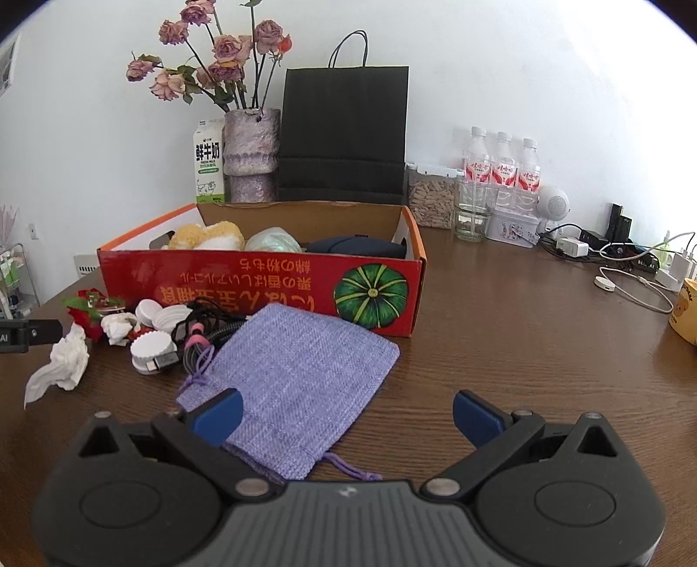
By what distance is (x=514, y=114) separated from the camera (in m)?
0.56

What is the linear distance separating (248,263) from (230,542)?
23.4 centimetres

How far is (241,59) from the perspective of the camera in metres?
0.44

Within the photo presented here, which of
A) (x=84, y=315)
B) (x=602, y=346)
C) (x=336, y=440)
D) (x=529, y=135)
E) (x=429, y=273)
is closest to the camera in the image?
(x=336, y=440)

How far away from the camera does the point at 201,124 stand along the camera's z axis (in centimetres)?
60.7

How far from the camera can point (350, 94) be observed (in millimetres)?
523

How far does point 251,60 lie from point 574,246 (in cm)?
78.2

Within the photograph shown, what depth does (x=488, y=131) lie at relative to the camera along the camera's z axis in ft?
1.89

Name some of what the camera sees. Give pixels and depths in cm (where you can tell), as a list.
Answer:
- red cardboard box (262,284): 26.0 cm
- purple cloth bag (296,375): 20.1 cm
- dark blue pouch (357,249)
- crumpled white tissue (61,364)

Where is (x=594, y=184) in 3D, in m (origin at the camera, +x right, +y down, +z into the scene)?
(0.612, -0.326, 0.585)

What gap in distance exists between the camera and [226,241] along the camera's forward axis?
0.35 meters

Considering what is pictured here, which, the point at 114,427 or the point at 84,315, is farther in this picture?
the point at 84,315

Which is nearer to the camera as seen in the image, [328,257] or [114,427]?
[114,427]

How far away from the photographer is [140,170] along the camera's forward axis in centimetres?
75.4

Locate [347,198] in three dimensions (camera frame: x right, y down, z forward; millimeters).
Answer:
(-3, -232, 618)

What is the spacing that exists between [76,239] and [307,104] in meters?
1.06

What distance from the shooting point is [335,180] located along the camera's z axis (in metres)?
0.60

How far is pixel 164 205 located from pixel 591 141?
1169 millimetres
